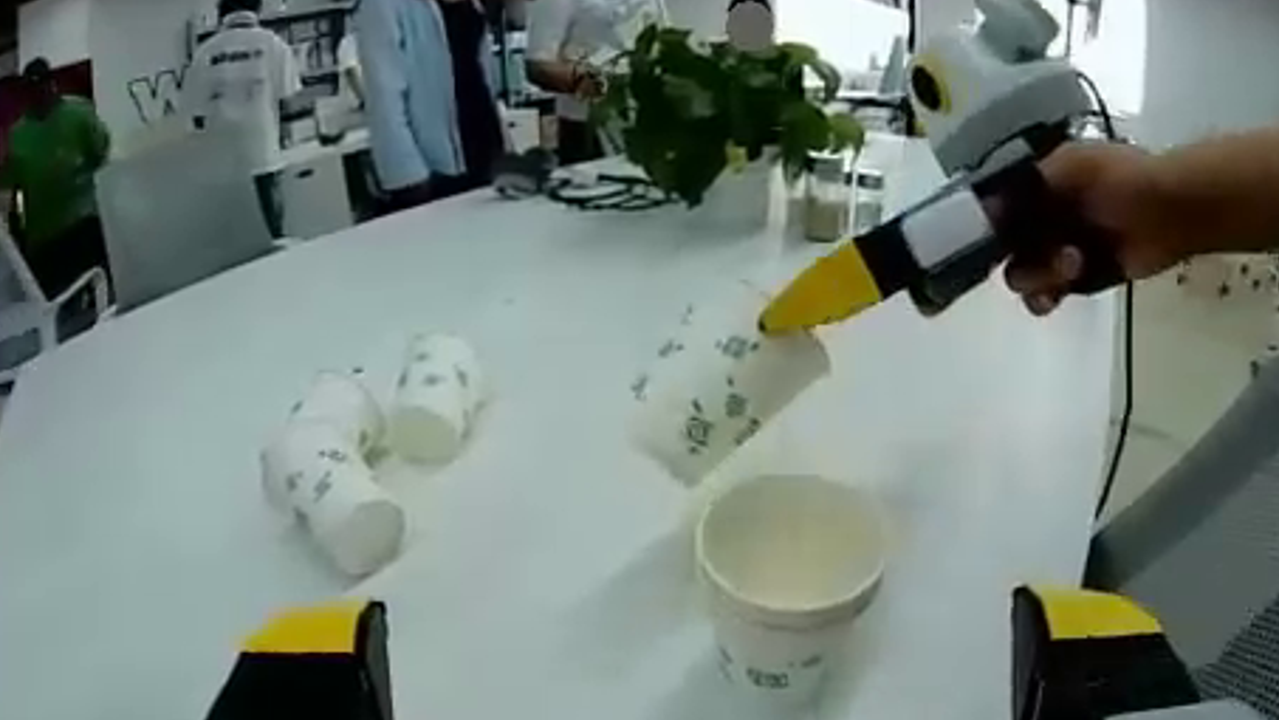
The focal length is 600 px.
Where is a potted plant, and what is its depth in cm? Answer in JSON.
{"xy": [695, 111], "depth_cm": 73.3}
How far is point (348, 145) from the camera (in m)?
2.514
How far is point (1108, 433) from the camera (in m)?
0.404
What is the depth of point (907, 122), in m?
2.231
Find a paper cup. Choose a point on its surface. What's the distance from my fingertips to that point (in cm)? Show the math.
Where the fingertips would meet: at (683, 553), depth ≈ 12.4 cm
Paper cup: at (721, 379), depth ≈ 24.5 cm
Forward = object depth - fingertip depth = 24.5 - 12.4 = 12.1 cm
Right of the fingertips ≈ 1.3 cm
Down from the fingertips ≈ -2.7 cm
Straight-line distance = √(forward² + right² + down²) = √(12.1² + 1.3² + (-2.7)²) = 12.5 cm
